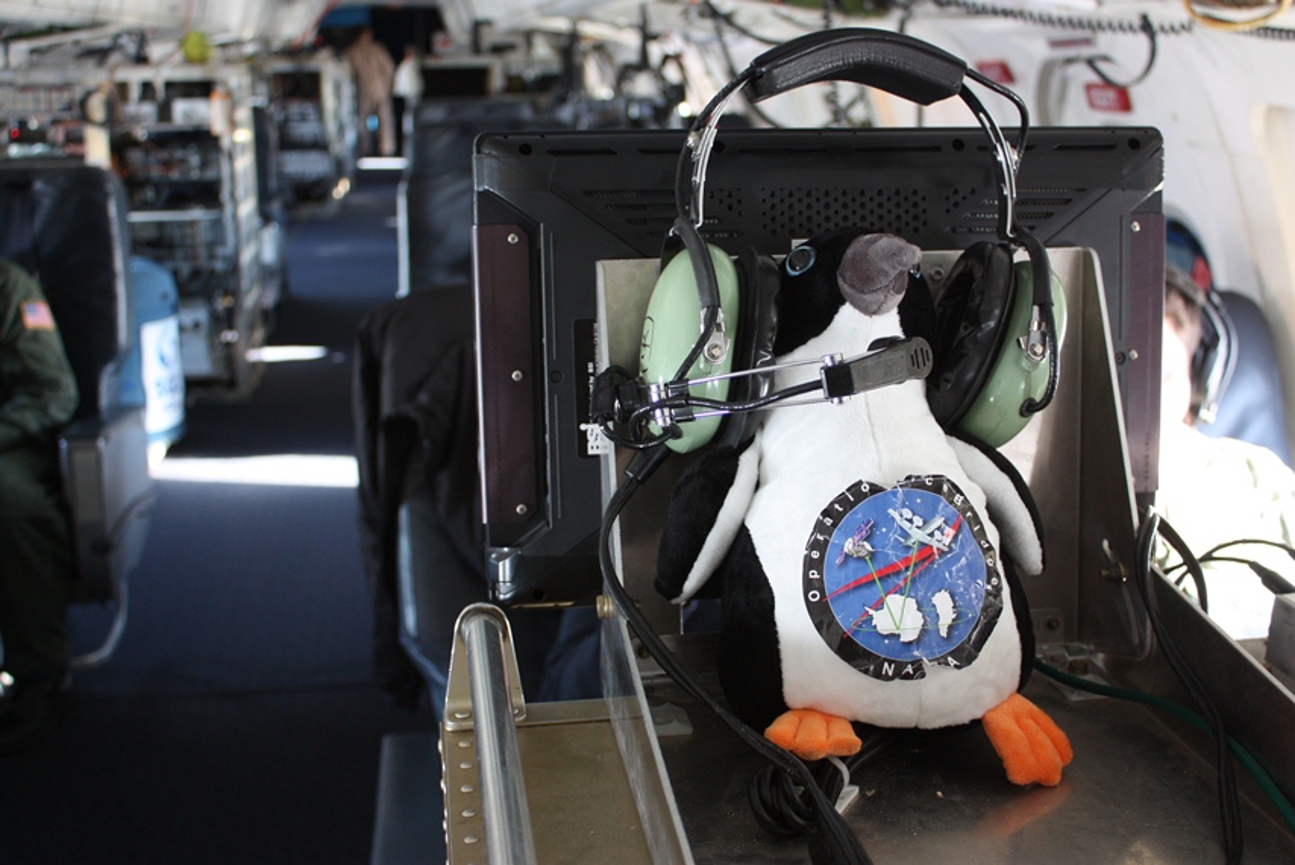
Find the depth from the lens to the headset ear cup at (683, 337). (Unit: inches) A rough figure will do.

~38 inches.

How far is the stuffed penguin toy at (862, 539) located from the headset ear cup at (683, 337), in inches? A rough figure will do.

~5 inches.

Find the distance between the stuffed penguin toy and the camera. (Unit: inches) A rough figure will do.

~36 inches.

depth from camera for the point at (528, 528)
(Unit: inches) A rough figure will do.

~43 inches.

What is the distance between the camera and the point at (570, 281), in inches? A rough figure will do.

~42 inches.

